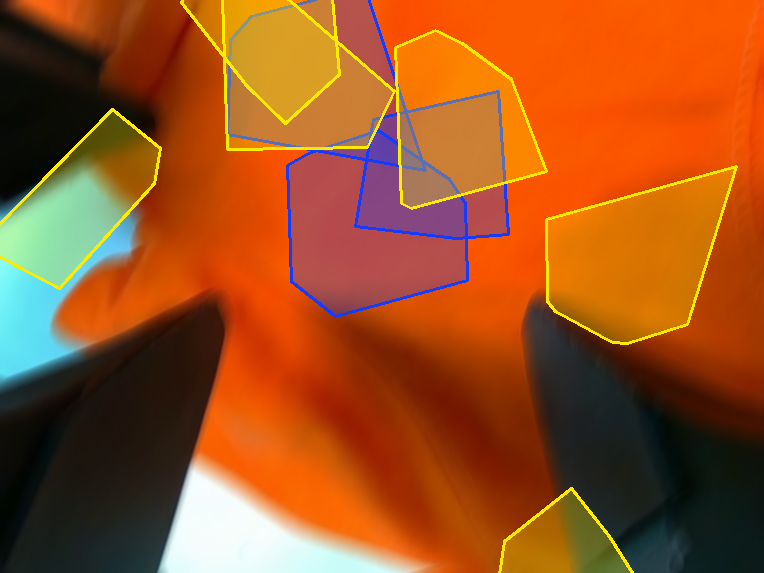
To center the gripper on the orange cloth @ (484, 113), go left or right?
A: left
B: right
B
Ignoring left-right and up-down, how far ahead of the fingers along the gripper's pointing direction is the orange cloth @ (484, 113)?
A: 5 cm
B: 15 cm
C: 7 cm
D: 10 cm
A
